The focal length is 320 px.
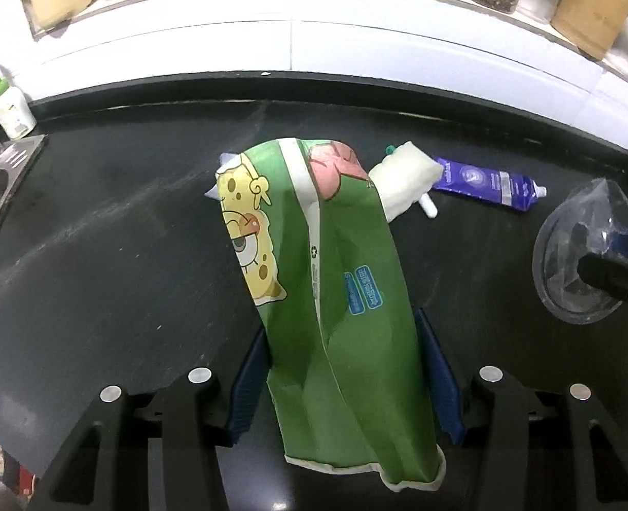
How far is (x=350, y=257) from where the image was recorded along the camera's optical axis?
100 mm

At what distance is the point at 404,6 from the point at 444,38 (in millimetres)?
65

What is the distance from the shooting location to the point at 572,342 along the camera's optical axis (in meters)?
0.239

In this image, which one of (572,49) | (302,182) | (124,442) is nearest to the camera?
(124,442)

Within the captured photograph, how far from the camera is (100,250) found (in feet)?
0.920

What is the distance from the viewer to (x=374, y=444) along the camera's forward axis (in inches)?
3.54

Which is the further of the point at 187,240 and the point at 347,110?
the point at 347,110

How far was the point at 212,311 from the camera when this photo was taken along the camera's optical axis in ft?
0.843

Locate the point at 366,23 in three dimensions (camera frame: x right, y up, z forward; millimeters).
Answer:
(56, 269, 294)

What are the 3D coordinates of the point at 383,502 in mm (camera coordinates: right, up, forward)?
(48, -192, 185)

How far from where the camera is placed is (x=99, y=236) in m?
0.288

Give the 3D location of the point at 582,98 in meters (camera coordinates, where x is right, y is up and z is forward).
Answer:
(0.400, 0.231, 0.301)

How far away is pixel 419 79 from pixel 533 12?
0.207 metres

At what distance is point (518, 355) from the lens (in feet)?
0.779

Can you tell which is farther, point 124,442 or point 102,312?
point 102,312

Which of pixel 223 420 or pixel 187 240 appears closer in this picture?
pixel 223 420

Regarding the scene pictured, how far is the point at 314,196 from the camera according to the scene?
0.095 metres

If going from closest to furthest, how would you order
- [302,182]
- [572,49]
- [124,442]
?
[124,442] → [302,182] → [572,49]

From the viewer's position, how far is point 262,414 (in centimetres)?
21.9

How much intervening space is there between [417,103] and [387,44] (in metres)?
0.092

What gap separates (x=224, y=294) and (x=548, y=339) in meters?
0.311

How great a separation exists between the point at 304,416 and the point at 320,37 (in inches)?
15.15

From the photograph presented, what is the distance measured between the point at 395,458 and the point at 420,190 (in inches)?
9.98
